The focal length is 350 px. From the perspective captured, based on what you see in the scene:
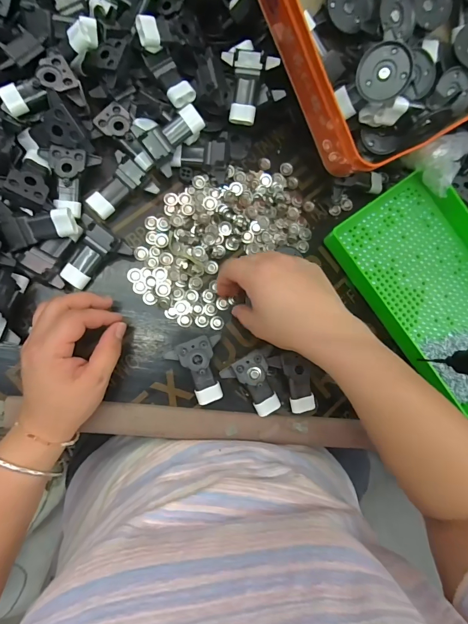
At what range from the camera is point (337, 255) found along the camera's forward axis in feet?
1.26

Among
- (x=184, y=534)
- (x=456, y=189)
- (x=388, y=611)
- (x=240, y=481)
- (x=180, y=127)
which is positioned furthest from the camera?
(x=456, y=189)

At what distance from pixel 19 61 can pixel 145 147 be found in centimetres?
12.2

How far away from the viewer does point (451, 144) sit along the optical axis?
34.4 cm

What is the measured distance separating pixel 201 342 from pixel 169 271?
0.269ft

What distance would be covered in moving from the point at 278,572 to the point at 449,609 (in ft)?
0.37

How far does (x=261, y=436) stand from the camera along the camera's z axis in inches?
13.83

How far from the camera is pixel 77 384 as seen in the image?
276mm

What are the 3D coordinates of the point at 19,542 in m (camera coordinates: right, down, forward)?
(-0.182, 0.195, 0.294)

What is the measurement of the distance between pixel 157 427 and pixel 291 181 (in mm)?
302

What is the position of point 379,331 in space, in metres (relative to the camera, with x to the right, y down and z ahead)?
(0.163, 0.022, 0.389)

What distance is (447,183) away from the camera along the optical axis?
0.33 m

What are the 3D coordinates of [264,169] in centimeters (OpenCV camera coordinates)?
(3.5, -16.1, 39.2)

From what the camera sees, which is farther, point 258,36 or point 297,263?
point 258,36

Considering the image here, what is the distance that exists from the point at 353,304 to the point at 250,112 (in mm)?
230

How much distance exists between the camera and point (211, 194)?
37.4 centimetres

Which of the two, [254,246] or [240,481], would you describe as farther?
[254,246]

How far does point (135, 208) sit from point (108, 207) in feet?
0.10

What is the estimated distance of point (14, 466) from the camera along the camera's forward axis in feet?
0.89

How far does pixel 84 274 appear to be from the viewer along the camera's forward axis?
34.0 centimetres

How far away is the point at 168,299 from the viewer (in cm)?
35.7

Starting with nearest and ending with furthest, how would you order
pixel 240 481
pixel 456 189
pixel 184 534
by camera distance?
pixel 184 534, pixel 240 481, pixel 456 189

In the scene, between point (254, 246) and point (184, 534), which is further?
point (254, 246)
